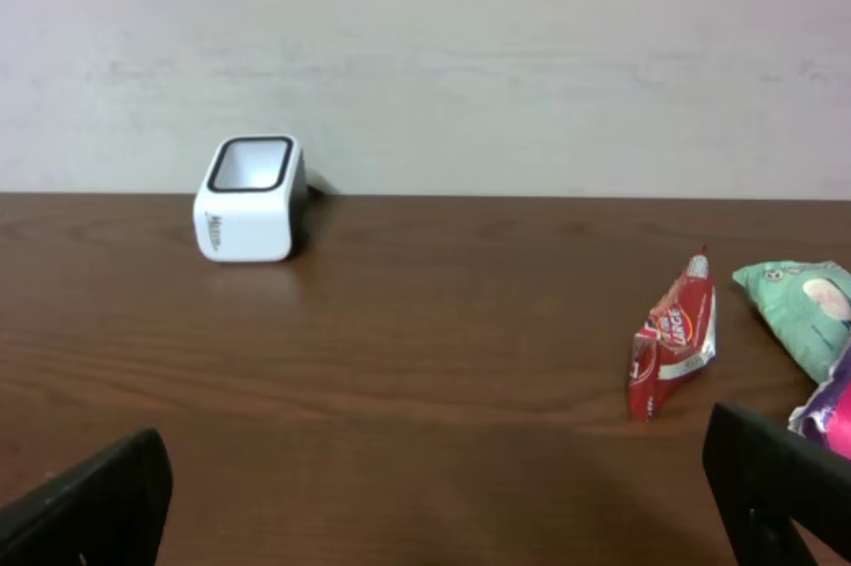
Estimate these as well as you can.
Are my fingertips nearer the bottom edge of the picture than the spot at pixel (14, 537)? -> No.
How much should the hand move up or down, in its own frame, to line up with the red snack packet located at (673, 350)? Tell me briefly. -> You'd move 11.1 centimetres down.
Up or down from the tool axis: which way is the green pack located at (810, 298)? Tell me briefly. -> Go down.
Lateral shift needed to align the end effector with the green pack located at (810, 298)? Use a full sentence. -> Laterally, the green pack located at (810, 298) lies away from the gripper tips by 26.2 centimetres right.
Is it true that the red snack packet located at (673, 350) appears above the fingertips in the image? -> Yes.
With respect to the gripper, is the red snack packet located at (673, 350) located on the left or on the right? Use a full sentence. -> The red snack packet located at (673, 350) is positioned to the gripper's right.
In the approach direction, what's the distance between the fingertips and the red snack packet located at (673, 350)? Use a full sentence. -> In the gripper's forward direction, the gap from the tips to the red snack packet located at (673, 350) measures 20.7 centimetres.
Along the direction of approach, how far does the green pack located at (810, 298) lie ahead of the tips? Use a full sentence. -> The along-axis distance from the fingertips to the green pack located at (810, 298) works out to 24.7 centimetres.
